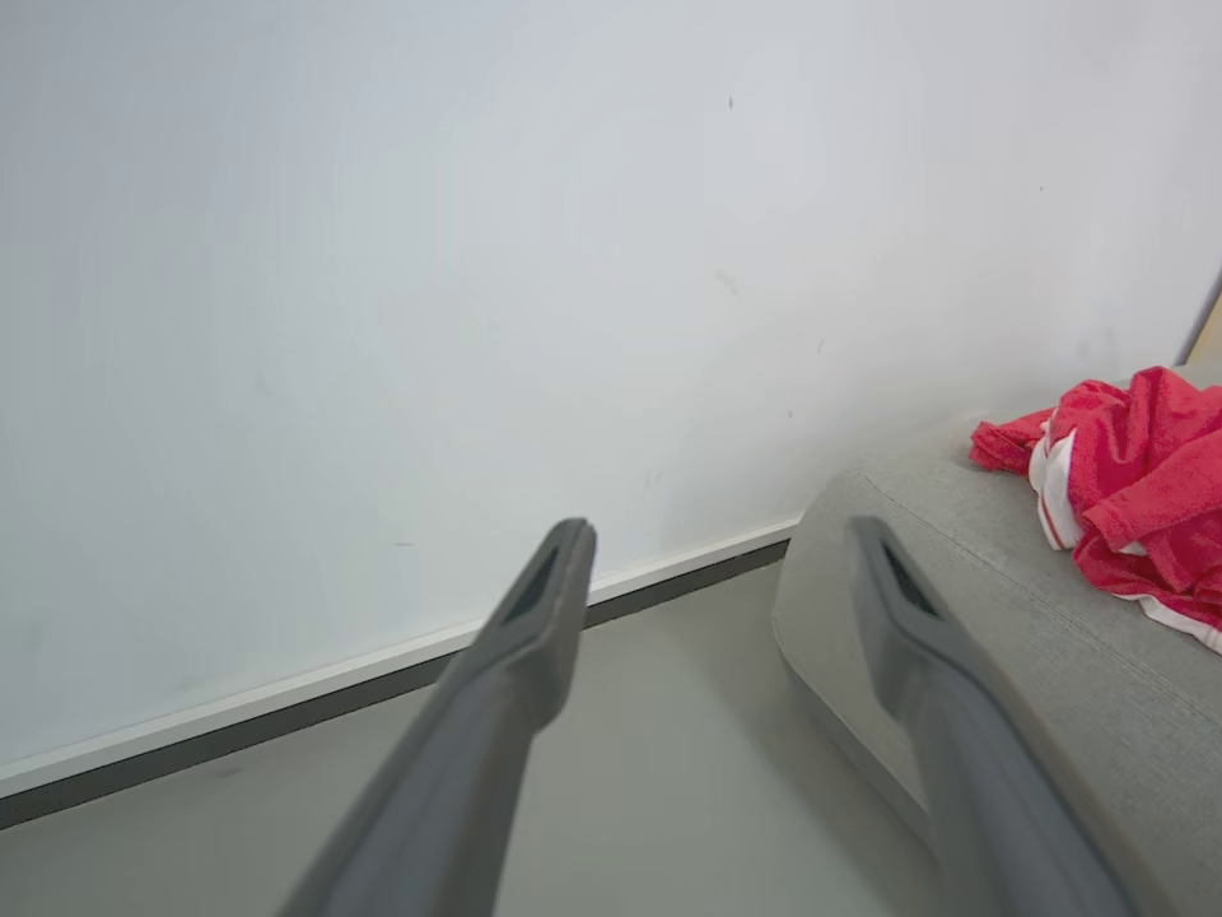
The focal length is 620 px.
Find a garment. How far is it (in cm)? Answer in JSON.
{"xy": [1181, 479], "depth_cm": 38.9}
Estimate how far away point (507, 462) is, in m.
0.634
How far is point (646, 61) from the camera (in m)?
0.512
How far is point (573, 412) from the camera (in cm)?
64.7
